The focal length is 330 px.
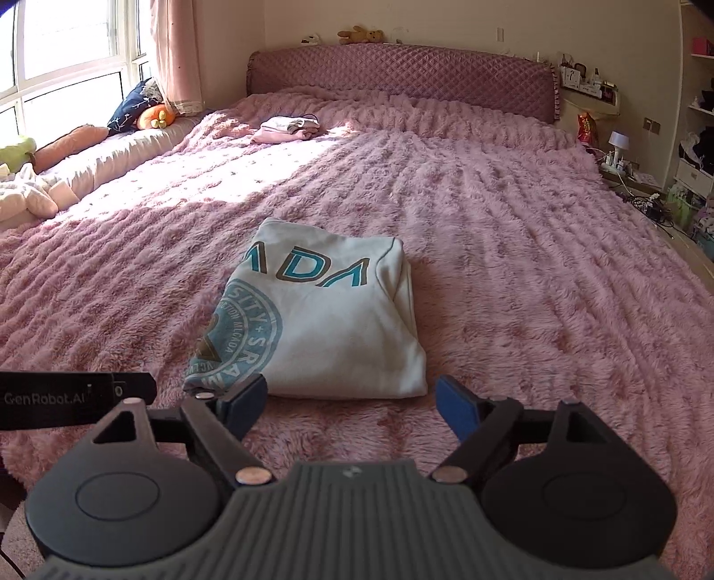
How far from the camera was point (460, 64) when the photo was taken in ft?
5.135

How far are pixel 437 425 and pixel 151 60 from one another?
2057 millimetres

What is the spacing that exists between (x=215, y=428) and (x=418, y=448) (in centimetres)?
27.5

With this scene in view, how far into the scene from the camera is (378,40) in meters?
1.749

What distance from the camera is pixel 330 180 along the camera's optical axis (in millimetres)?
833

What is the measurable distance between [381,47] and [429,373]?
211.9 cm

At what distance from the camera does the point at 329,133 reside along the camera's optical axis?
1.472 metres

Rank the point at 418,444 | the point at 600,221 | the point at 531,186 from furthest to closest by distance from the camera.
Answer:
the point at 531,186, the point at 600,221, the point at 418,444

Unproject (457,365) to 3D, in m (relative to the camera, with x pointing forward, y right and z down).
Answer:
(0.375, 0.123, 0.077)

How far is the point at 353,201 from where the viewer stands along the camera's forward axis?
70.2 centimetres

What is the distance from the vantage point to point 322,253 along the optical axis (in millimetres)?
517

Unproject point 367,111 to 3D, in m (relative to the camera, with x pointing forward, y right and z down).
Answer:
(1.557, 0.076, -0.987)

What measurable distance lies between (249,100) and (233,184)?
1168 millimetres

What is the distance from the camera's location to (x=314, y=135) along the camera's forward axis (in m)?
1.422

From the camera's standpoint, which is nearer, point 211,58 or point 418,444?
point 418,444

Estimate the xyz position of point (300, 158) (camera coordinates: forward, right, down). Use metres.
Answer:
(1.057, -0.178, -0.479)

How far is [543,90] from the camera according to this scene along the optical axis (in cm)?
146.5

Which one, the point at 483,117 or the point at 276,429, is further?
the point at 483,117

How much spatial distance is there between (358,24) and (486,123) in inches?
48.30

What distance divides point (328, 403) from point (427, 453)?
11.9 centimetres

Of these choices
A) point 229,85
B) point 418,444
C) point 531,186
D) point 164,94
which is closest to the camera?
point 418,444

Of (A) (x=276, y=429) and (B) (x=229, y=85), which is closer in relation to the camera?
(A) (x=276, y=429)

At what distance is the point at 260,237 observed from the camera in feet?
1.732
